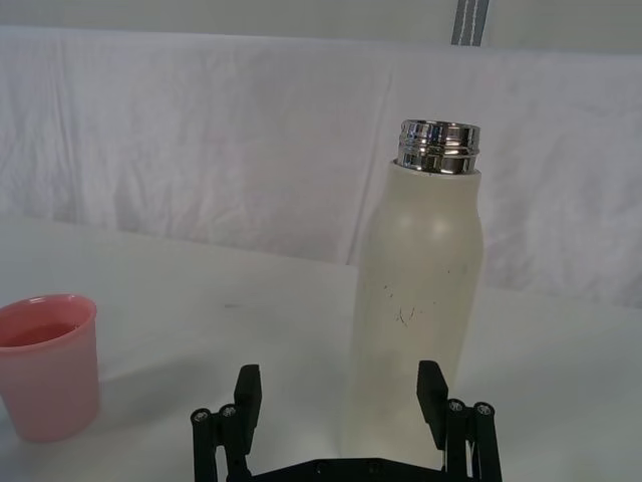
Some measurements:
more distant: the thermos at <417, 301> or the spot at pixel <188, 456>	The spot at pixel <188, 456>.
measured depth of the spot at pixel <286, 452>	10.8 inches.
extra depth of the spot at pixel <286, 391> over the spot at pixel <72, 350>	2.9 inches.
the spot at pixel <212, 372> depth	13.7 inches.
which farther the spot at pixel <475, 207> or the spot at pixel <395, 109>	The spot at pixel <395, 109>.
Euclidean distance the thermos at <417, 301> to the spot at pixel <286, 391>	6.8 inches.
